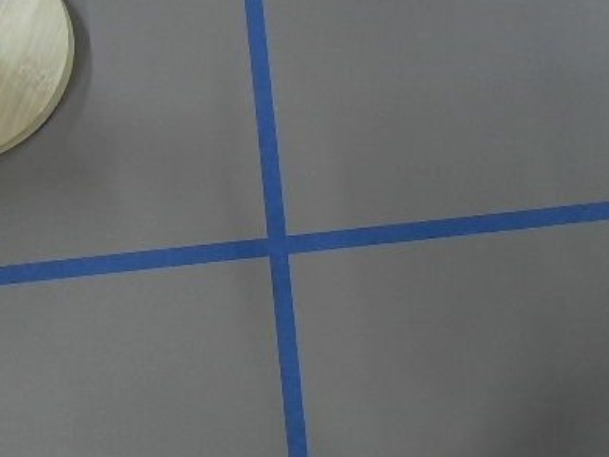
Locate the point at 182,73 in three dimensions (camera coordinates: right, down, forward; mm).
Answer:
(-67, -85, 409)

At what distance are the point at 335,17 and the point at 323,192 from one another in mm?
101

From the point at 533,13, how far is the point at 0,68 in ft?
0.96

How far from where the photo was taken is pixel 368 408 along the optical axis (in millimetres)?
367

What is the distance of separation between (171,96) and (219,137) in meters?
0.04

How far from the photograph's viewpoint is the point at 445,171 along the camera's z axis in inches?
15.33

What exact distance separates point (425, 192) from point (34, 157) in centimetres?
21.2

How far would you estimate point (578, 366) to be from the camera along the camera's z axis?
0.36m

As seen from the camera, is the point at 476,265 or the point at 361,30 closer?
the point at 476,265

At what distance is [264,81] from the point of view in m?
0.41

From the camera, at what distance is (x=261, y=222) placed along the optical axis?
38.9cm

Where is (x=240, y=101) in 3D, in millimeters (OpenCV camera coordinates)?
(-34, -69, 404)

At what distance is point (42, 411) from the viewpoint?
0.38 meters

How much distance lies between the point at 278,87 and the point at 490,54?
0.391 ft

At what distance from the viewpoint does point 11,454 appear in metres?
0.37

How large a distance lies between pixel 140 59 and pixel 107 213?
88 mm

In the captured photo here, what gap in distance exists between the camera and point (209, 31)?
413 mm

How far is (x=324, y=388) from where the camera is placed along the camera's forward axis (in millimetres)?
370

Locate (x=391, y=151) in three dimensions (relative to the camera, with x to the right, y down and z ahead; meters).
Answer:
(0.047, -0.042, 0.393)

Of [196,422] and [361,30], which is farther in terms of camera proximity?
[361,30]
